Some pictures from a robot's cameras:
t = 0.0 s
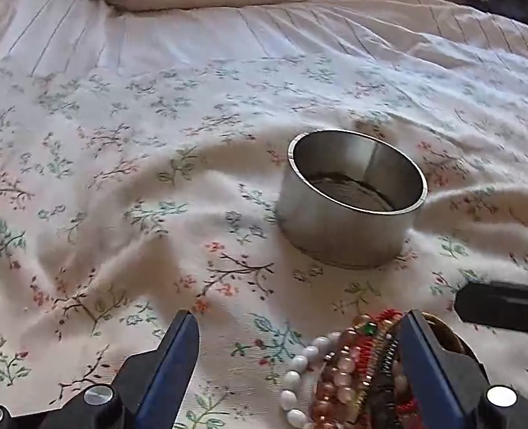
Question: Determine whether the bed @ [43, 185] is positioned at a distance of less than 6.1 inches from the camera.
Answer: Nope.

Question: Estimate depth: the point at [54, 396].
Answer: Its depth is about 6.4 inches.

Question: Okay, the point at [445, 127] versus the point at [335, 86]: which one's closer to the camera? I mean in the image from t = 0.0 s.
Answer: The closer one is the point at [445, 127].

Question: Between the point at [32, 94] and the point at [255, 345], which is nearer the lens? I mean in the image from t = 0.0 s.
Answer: the point at [255, 345]

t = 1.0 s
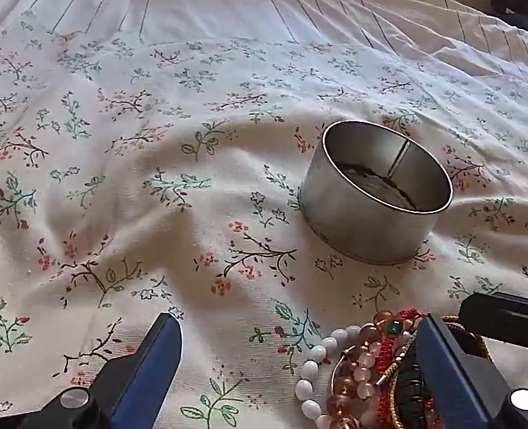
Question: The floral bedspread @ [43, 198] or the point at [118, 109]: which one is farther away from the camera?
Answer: Probably the point at [118, 109].

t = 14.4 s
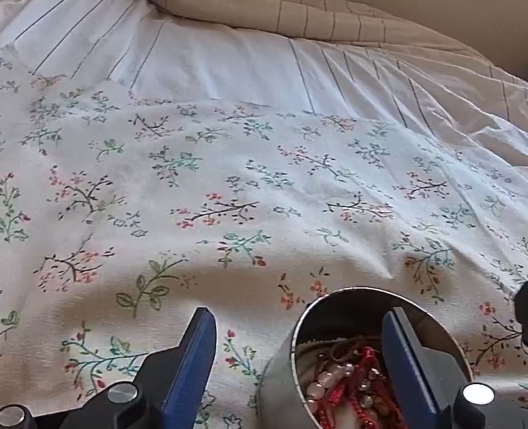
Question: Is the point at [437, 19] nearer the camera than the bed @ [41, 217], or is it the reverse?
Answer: It's the bed @ [41, 217].

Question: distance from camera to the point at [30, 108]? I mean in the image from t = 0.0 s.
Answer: Estimated at 17.8 inches.

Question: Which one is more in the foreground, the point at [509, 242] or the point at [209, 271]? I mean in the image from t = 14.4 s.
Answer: The point at [209, 271] is nearer the lens.

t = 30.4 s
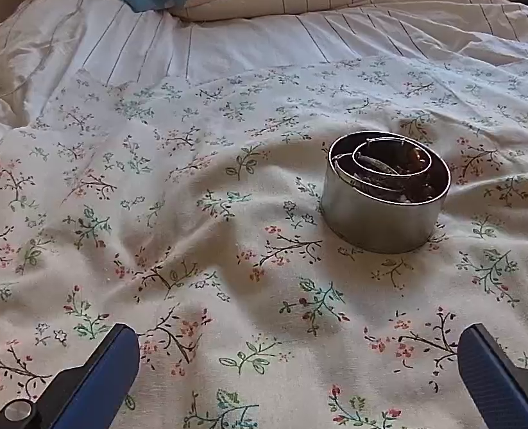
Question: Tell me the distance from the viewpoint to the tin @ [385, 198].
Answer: Its depth is about 11.0 inches.

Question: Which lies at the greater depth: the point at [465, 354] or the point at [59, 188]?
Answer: The point at [59, 188] is further away.

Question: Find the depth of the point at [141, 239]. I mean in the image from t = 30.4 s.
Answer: It's about 12.8 inches away.

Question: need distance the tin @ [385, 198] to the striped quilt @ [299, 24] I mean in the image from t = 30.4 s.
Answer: 24.8 inches or so.

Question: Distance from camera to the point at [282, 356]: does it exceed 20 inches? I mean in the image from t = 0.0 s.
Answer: Nope.

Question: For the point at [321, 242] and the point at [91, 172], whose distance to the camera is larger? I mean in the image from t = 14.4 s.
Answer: The point at [91, 172] is the more distant one.

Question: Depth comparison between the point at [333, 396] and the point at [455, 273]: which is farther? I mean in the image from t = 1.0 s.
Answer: The more distant is the point at [455, 273].

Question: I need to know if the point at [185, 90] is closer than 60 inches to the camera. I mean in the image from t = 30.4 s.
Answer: Yep.

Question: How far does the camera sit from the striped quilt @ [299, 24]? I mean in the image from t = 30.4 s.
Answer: The camera is 30.4 inches from the striped quilt @ [299, 24].

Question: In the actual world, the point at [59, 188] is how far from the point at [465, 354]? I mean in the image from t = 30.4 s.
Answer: Close to 16.0 inches.

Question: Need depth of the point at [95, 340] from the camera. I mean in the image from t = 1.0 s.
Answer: 6.7 inches from the camera.

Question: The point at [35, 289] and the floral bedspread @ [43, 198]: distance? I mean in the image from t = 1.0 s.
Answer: ~2.8 inches

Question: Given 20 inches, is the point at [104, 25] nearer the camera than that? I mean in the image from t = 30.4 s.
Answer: Nope.

